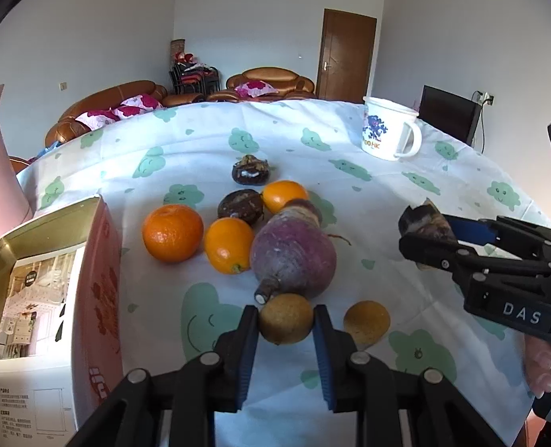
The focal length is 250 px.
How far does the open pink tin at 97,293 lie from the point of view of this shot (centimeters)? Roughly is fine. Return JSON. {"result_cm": 11}
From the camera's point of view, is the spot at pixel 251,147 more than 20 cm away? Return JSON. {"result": true}
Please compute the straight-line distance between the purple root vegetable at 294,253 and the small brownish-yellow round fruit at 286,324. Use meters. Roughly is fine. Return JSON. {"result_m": 0.04}
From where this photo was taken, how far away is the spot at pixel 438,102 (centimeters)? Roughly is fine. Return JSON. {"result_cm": 136}
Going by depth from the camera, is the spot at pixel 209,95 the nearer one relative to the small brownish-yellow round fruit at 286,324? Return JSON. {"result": false}
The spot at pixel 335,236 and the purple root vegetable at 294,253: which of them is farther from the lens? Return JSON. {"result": "spot at pixel 335,236"}
